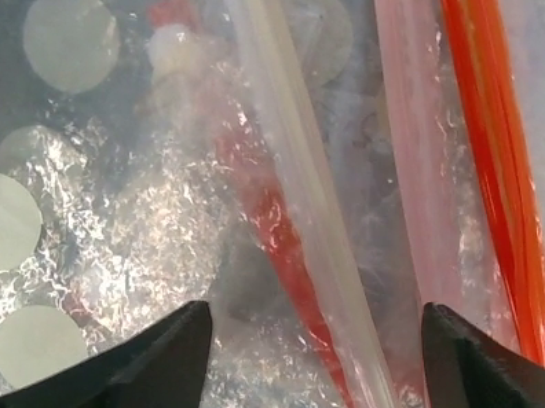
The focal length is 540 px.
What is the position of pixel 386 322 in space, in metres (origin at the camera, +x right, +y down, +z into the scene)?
(0.035, 0.037, 0.163)

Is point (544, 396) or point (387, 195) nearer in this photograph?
point (544, 396)

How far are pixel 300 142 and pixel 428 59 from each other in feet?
0.141

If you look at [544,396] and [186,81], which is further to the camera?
[186,81]

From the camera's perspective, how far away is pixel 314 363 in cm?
16.7

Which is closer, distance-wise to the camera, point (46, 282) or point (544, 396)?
point (544, 396)

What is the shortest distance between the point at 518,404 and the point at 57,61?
152mm

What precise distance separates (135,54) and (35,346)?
9.4 centimetres

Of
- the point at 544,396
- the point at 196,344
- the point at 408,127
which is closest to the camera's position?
the point at 544,396

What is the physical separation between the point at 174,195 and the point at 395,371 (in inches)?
3.49

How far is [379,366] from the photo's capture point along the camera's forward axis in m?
0.161

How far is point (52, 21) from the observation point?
0.541ft

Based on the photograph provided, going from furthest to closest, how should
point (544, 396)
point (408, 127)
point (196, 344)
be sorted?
point (408, 127)
point (196, 344)
point (544, 396)

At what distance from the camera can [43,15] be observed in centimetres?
16.5

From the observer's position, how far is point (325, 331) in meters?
0.164

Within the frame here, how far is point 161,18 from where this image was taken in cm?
16.3

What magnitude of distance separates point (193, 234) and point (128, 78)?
0.050m

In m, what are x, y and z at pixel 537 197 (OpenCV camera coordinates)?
(0.074, -0.002, 0.145)

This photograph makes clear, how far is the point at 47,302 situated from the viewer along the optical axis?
0.170 meters

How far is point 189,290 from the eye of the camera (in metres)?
0.172

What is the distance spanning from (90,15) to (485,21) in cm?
11.1

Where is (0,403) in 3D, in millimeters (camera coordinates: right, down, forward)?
(-35, 26, 70)

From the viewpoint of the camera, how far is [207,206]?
0.557 ft
